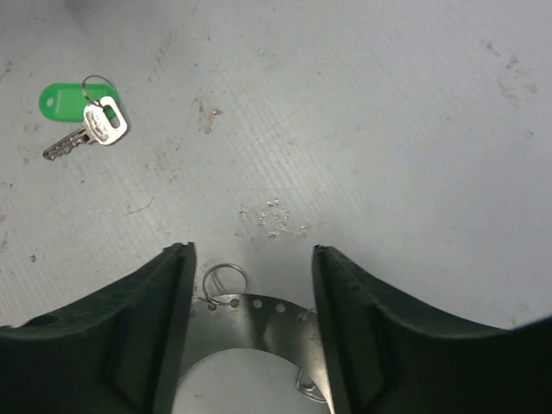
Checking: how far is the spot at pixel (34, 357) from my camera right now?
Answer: 0.046 m
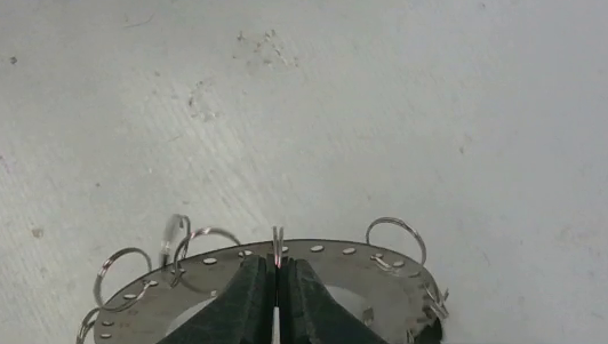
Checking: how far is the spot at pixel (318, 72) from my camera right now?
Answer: 0.290 m
